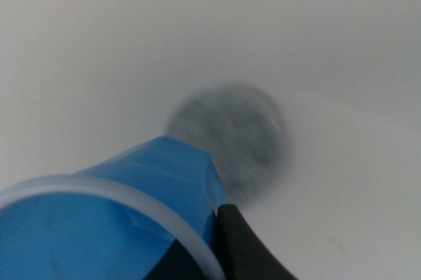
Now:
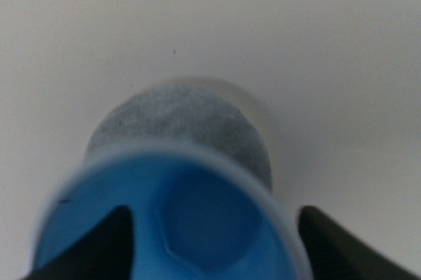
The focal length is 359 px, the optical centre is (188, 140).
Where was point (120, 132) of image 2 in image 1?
[191, 120]
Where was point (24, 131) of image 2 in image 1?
[132, 118]
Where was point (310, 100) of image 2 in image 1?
[315, 105]
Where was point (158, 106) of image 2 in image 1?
[216, 105]
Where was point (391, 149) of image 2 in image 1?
[368, 139]
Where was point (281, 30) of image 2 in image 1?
[297, 60]
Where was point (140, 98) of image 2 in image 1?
[205, 100]
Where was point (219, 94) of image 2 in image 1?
[255, 99]
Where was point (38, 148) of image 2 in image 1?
[140, 128]
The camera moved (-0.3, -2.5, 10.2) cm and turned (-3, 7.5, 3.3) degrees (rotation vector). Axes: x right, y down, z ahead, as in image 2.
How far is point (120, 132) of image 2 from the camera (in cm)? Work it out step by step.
Same point in image 1: (191, 120)
Lens distortion: small
With the camera's turn undone = (191, 120) rotated by (3, -7.5, -3.3) degrees = (142, 102)
Parallax in y = 102 - 132 = -30 px
Pixels from centre = 102 - 140 = -38 px
Depth = (focal length · move down - pixels from centre · move ahead) / parallax = (359 · (-2.5) - (-38) · 10.2) / (-30) = (-897.5 - (-387.6)) / (-30) = -509.9 / (-30) = 17.0 cm
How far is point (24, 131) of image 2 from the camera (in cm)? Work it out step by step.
Same point in image 1: (132, 118)
Lens distortion: small
With the camera's turn undone = (132, 118) rotated by (3, -7.5, -3.3) degrees = (80, 103)
Parallax in x = 80 - 24 = 56 px
Pixels from centre = 80 - 188 = -108 px
Depth = (focal length · move right - pixels from centre · move ahead) / parallax = (359 · (-0.3) - (-108) · 10.2) / 56 = (-107.7 - (-1101.6)) / 56 = 993.9 / 56 = 17.7 cm
